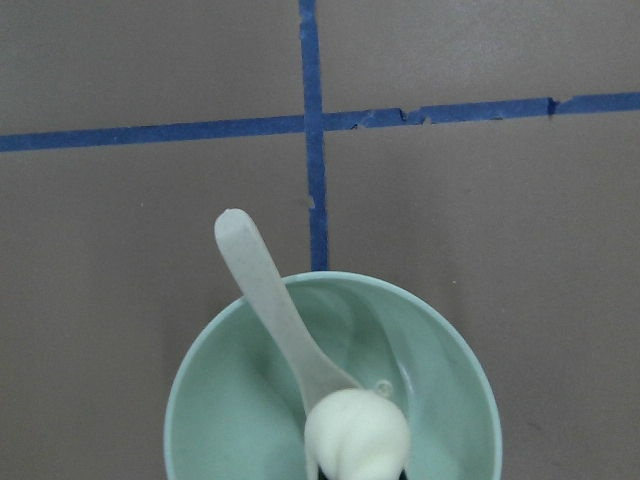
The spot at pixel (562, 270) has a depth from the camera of 238 mm.
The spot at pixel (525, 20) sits 249 mm from the camera.
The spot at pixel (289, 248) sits 250 mm from the camera.
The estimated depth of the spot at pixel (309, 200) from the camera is 251 mm.
